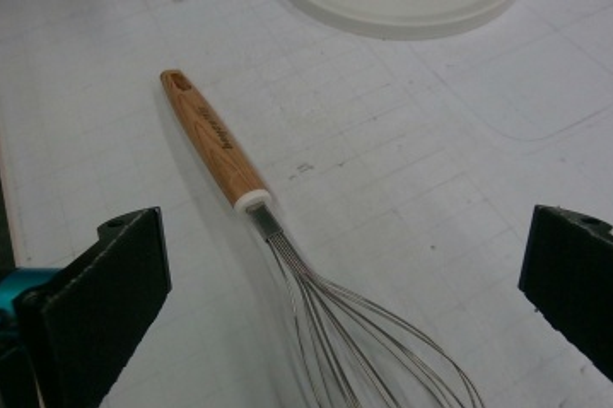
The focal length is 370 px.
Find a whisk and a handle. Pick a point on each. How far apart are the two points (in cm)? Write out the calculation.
Whisk: at (340, 320), depth ≈ 17.3 cm
Handle: at (229, 166), depth ≈ 19.2 cm
Offset across the image ≈ 9.2 cm
Depth offset = 19.2 - 17.3 = 1.9 cm
Total distance = √(offset across the image² + depth offset²) = √(9.2² + 1.9²) = 9.4 cm
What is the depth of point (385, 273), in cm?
18.2
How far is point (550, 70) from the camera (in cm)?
23.9
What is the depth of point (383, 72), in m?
0.245
